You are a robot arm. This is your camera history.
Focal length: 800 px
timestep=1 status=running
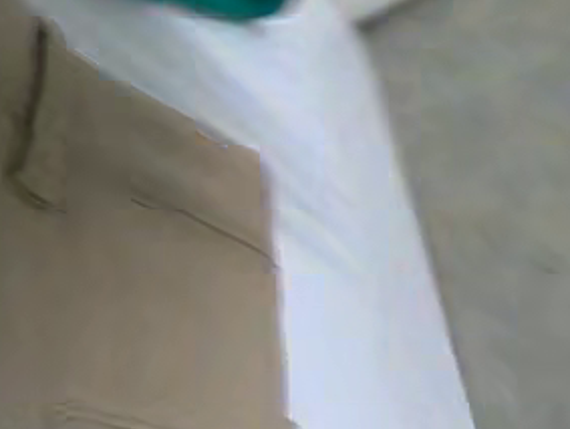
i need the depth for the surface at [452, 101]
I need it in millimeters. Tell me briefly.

Maybe 814 millimetres.

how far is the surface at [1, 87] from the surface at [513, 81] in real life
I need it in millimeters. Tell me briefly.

roughly 610 millimetres

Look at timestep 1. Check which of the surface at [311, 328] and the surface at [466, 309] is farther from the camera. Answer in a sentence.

I think the surface at [466, 309].

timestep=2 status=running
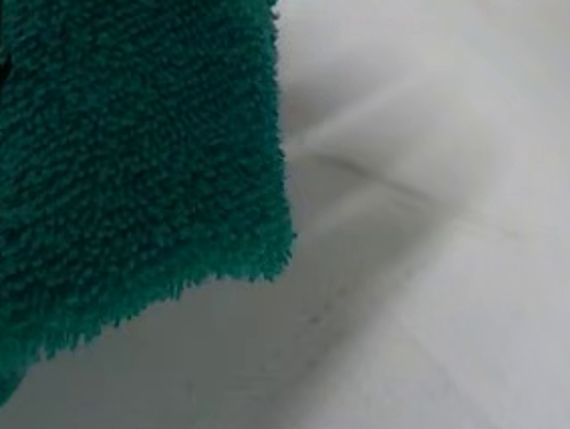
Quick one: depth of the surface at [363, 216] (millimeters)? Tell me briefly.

Around 233 millimetres.

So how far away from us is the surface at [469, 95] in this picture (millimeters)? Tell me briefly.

Depth: 305 millimetres.

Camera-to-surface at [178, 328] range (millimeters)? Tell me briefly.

Around 181 millimetres.

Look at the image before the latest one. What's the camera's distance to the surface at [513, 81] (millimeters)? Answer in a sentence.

I'd estimate 785 millimetres.

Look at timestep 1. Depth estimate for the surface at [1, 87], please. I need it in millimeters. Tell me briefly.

Maybe 279 millimetres.

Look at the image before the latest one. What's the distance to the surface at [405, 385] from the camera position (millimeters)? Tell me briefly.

528 millimetres or so.

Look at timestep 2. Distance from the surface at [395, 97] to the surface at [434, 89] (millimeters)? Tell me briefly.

Just about 24 millimetres.

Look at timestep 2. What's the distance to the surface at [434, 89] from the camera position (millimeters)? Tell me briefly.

296 millimetres or so.

